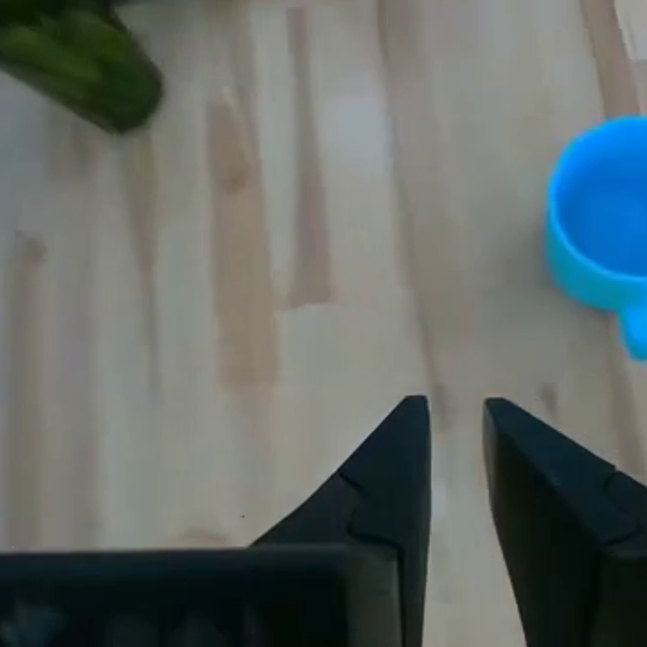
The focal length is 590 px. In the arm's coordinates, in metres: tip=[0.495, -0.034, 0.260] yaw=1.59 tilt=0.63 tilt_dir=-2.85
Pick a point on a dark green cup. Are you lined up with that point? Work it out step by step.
Dark green cup: pixel (72, 58)
Spot straight below the gripper: (510, 454)
Error right in the image ≈ -0.271 m
Error up in the image ≈ 0.252 m
Image right, in the arm's axes = (cos(yaw), sin(yaw)) = (cos(1.59), sin(1.59)) = (-0.019, 1.000)
Image up, in the arm's axes = (-sin(yaw), cos(yaw)) = (-1.000, -0.019)
Move = error right × image right + error up × image up = -0.271 × (-0.019, 1.000) + 0.252 × (-1.000, -0.019) = (-0.247, -0.276) m
New position = tip + move = (0.495, -0.034) + (-0.247, -0.276) = (0.248, -0.310) m
Length of the move = √((-0.247)² + (-0.276)²) = 0.370 m
Lined up (within 0.02 m)? 0.370 ≥ 0.02, so no
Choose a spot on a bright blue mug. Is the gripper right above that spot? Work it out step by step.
Bright blue mug: pixel (637, 202)
Spot straight below the gripper: (510, 454)
Error right in the image ≈ 0.083 m
Error up in the image ≈ 0.148 m
Image right, in the arm's axes = (cos(yaw), sin(yaw)) = (cos(1.59), sin(1.59)) = (-0.019, 1.000)
Image up, in the arm's axes = (-sin(yaw), cos(yaw)) = (-1.000, -0.019)
Move = error right × image right + error up × image up = 0.083 × (-0.019, 1.000) + 0.148 × (-1.000, -0.019) = (-0.150, 0.080) m
New position = tip + move = (0.495, -0.034) + (-0.150, 0.080) = (0.345, 0.046) m
Length of the move = √((-0.150)² + 0.080²) = 0.170 m
Lined up (within 0.02 m)? 0.170 ≥ 0.02, so no
